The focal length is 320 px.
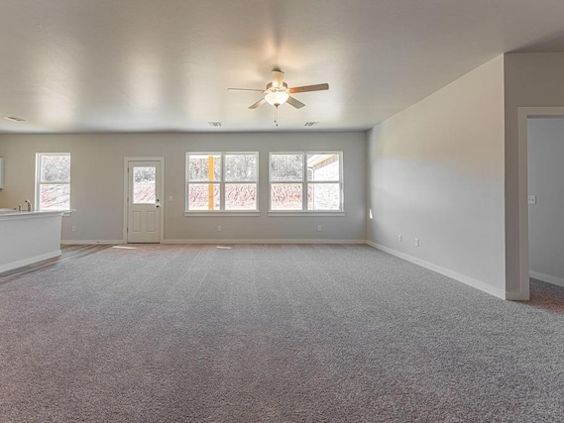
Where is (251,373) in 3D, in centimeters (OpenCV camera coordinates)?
(-18, 95, 187)

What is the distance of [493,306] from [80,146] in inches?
344

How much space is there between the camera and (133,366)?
1.96 meters

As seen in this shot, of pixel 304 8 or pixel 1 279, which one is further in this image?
pixel 1 279

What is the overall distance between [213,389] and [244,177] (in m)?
6.48

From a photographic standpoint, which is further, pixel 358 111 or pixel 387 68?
pixel 358 111

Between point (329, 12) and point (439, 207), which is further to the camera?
point (439, 207)

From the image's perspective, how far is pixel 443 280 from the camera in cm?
418

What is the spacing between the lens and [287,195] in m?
7.91

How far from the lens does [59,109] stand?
18.8 ft

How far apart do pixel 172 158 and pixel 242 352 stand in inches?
257

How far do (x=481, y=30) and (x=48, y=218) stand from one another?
6999 millimetres

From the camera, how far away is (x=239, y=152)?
309 inches

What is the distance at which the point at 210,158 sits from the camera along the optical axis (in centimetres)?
792

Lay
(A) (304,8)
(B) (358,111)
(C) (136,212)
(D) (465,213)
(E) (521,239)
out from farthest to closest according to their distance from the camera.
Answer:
(C) (136,212) → (B) (358,111) → (D) (465,213) → (E) (521,239) → (A) (304,8)

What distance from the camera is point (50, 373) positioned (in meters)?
1.87

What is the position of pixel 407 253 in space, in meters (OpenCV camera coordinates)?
(2.24, 0.74, 5.68)

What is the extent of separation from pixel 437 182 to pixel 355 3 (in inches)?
118

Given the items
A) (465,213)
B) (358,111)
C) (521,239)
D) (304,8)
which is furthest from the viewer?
(358,111)

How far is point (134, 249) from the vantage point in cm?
695

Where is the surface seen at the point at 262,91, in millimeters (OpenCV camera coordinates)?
(-265, -1609, 4287)

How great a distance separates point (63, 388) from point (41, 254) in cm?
490

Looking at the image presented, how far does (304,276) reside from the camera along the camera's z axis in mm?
4377
